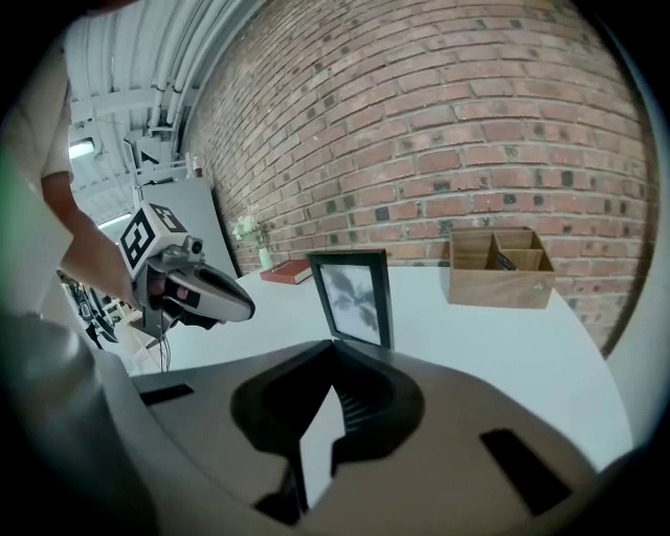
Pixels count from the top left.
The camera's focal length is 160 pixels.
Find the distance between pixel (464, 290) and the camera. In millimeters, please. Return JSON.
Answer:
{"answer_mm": 234}
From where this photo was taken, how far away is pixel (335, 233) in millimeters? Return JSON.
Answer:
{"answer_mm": 574}
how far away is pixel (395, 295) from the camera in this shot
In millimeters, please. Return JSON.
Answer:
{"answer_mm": 343}
